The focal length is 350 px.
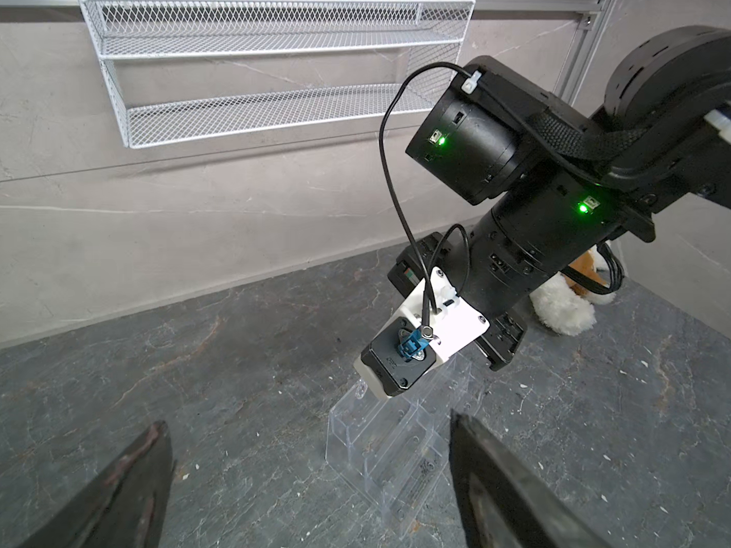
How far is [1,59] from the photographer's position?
310 millimetres

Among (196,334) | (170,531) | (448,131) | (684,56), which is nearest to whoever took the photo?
(684,56)

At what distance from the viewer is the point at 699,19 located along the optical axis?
2.061ft

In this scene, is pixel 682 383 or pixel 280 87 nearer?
pixel 280 87

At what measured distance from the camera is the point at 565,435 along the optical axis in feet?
1.61

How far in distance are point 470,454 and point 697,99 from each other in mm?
174

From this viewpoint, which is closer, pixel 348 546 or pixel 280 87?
pixel 348 546

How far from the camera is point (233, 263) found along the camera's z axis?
60.7 cm

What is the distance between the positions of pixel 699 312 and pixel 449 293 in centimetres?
71.7

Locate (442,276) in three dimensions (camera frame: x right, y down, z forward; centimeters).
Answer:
(5.4, 0.0, 26.9)

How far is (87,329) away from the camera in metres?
0.49

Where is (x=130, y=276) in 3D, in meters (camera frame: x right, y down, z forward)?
(-0.387, 0.004, 0.518)

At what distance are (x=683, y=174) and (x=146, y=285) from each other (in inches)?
24.96

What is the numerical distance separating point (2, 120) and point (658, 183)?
603mm

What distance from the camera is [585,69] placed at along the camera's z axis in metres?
0.77

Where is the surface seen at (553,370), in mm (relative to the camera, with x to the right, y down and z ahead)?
(269, 130, 567)

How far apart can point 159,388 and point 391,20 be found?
0.57m

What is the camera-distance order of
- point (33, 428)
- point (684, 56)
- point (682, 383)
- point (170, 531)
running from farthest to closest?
point (682, 383)
point (33, 428)
point (170, 531)
point (684, 56)

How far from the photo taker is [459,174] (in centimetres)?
22.9

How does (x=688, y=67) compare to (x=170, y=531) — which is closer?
(x=688, y=67)

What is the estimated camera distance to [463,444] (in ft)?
0.31

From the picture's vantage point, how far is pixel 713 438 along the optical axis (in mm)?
523

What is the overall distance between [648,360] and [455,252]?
0.51 m
